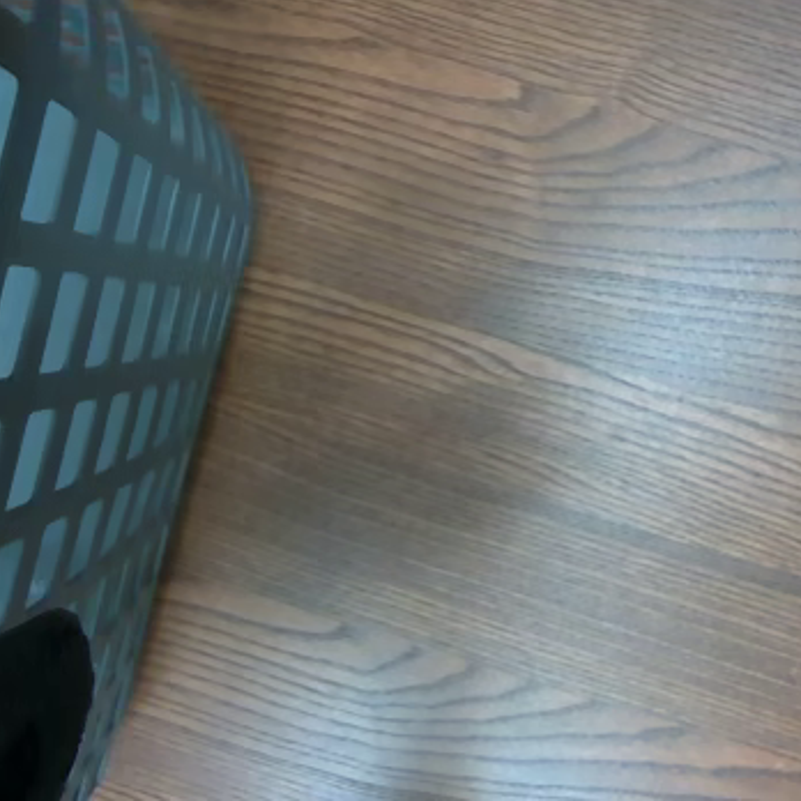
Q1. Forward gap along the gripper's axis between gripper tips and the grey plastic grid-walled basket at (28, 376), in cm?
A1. Approximately 9.0 cm.

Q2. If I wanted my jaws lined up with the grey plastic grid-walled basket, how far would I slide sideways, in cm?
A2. Around 10.5 cm left.

